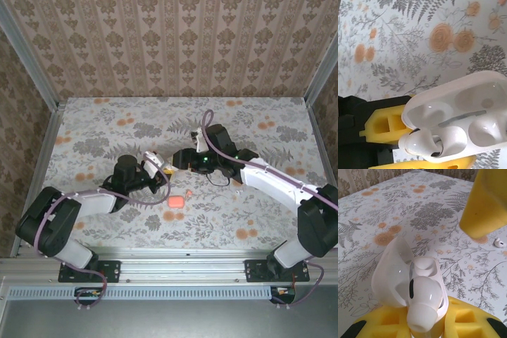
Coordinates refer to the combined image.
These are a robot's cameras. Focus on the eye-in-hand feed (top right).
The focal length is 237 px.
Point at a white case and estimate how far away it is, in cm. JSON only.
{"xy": [473, 108], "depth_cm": 12.2}
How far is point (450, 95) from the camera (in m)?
0.117
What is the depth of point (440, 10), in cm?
32.8
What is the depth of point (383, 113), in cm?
14.8
